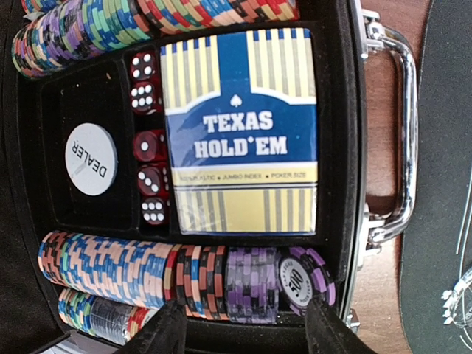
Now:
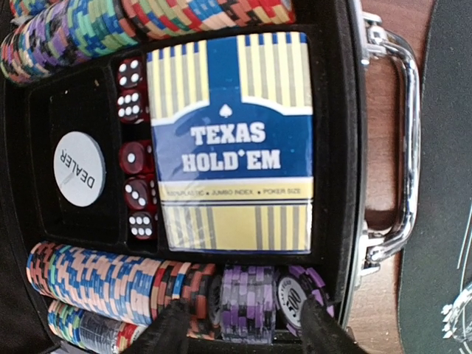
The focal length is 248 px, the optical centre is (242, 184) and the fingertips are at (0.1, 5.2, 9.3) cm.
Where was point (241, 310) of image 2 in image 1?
[245, 290]
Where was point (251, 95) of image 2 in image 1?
[259, 86]
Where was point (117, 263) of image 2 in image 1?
[130, 248]
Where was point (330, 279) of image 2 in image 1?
[333, 260]
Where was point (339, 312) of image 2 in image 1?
[342, 294]
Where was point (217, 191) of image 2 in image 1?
[228, 175]
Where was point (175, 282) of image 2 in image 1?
[191, 261]
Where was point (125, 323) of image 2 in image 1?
[137, 307]
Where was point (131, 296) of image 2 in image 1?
[144, 278]
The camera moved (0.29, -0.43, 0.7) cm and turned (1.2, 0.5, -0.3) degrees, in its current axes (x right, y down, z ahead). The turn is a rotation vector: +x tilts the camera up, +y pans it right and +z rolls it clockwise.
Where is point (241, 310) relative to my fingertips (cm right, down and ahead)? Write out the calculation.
Same point in image 1: (245, 290)
Lens distortion: too large to triangulate
Depth by eye ~ 9.3 cm
Right of the camera ~ -0.1 cm
Down from the camera ~ 5.2 cm
Offset = (right, down, depth) - fingertips = (-0.1, 5.2, 9.3) - (0.1, 5.2, 9.3) = (-0.2, 0.0, 0.0) cm
Would closing now pinch that exact spot? yes
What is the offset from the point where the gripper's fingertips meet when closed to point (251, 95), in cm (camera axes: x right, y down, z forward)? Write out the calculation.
Same point in image 1: (259, 86)
Lens distortion: small
With the camera's turn undone = (259, 86) rotated by (-1.2, -0.5, 0.3) degrees = (257, 92)
Disparity in x = 257 - 251 = 6 px, too small to triangulate
Depth by eye ~ 8.9 cm
Right of the camera = (x - centre x) * depth / focal length = (251 - 242) * 8.9 / 248 = 0.3 cm
Down from the camera = (y - centre y) * depth / focal length = (95 - 184) * 8.9 / 248 = -3.2 cm
Offset = (right, down, depth) - fingertips = (0.3, -3.2, 8.9) - (0.1, 5.2, 9.3) = (0.2, -8.4, -0.4) cm
Would closing now pinch that exact spot? no
